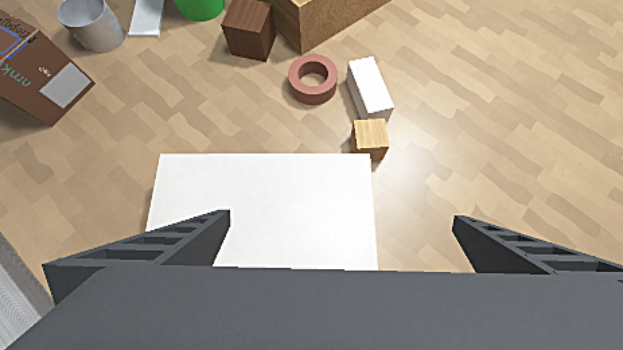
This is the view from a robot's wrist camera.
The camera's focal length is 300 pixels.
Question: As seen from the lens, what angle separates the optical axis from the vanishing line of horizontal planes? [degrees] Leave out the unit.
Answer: 69

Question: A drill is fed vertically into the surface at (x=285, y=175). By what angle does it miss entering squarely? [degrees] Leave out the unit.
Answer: 0

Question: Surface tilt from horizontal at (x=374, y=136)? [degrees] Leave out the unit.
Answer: 0

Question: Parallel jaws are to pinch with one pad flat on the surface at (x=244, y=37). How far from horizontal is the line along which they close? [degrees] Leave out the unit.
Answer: 1

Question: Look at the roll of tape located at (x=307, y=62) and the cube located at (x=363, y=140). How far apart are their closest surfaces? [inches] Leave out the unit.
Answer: 2

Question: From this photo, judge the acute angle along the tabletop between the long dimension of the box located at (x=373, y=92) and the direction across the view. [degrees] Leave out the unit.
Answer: 75

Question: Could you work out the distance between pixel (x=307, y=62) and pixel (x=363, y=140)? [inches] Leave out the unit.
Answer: 4

